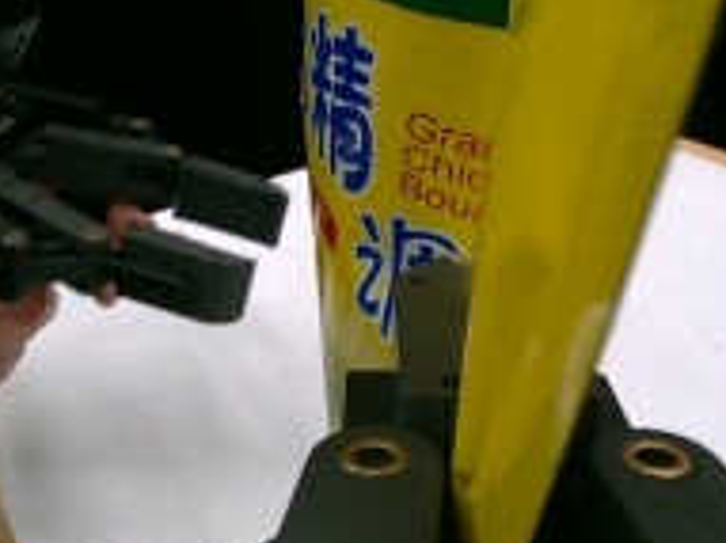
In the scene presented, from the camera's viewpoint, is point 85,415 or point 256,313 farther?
point 256,313

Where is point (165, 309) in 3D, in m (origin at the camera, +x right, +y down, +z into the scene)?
(-0.060, 0.012, 0.255)

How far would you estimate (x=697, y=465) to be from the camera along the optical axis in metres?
0.071

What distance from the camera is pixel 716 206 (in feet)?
1.726

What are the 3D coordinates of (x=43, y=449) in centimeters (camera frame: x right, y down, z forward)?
(-14.4, 8.1, 37.7)

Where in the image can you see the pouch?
(503, 161)

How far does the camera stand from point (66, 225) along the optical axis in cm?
24.2

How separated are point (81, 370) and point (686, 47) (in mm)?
418

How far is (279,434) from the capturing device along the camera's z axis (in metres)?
0.370

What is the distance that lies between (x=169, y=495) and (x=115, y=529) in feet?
0.081

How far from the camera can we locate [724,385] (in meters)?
0.371

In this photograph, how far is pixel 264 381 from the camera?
40.7 centimetres

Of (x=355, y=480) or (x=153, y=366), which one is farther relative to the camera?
(x=153, y=366)

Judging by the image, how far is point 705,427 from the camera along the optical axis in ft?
1.144

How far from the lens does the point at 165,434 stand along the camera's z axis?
37.8 cm

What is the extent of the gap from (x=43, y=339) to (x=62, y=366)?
0.106ft

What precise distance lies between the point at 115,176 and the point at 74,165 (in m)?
0.014

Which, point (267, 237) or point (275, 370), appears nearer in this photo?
point (267, 237)
